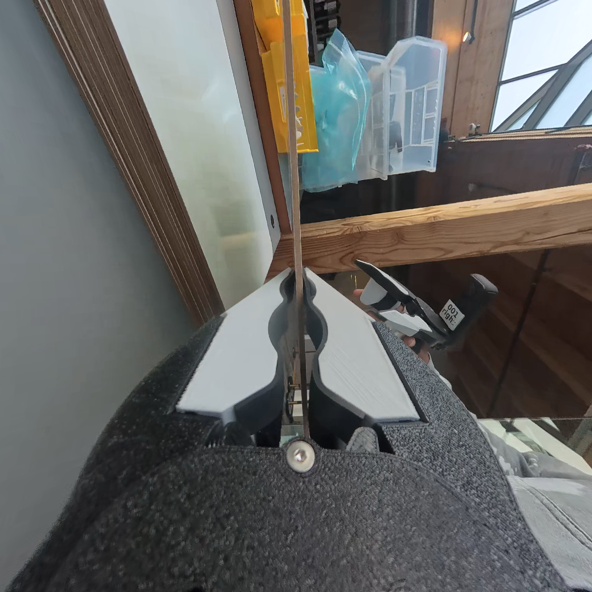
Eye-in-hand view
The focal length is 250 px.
I'd like the distance from the camera to the yellow bin near x=302, y=105.
(1) 45.7 in
(2) 21.1 in
(3) 14.3 in
(4) 31.1 in
=> 4
Can you measure the spot at x=238, y=285 to the yellow bin near x=302, y=105?
(1) 11.1 in
(2) 22.2 in
(3) 15.7 in
(4) 31.4 in
=> 4
How far off is the blue plastic bag near x=336, y=112 from whoever took this picture?
(1) 62.6 in
(2) 31.0 in
(3) 15.4 in
=> 2
Give me the range from the camera to the spot at x=283, y=223.
(1) 59.0 in
(2) 28.3 in
(3) 122.9 in
=> 2
